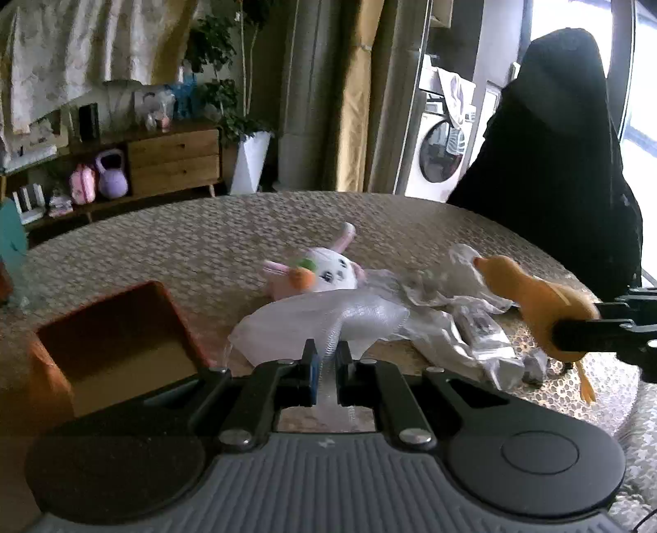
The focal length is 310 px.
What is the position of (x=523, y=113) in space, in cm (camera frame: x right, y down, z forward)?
(59.8, -48.2, 69.4)

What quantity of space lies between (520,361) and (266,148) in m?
1.719

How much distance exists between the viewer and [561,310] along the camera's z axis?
0.555 ft

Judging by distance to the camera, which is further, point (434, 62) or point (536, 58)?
point (434, 62)

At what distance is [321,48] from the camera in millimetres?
1327

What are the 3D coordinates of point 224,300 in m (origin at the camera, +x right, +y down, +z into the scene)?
(-0.132, 0.036, 0.387)

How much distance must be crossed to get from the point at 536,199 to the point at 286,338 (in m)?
0.865

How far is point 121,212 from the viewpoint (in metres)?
1.418

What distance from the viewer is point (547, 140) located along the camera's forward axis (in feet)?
2.147

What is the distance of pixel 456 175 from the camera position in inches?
83.09

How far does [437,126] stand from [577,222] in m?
1.344

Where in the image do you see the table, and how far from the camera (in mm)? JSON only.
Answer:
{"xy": [172, 245], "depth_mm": 475}

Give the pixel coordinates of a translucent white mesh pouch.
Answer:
(328, 320)

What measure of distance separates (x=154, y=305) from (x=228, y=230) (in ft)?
0.794

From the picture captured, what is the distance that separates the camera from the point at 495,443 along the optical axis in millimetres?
52

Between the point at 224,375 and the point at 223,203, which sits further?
the point at 223,203

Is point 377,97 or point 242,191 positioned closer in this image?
point 377,97

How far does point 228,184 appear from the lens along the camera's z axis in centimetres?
169.1

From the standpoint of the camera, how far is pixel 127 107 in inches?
51.38
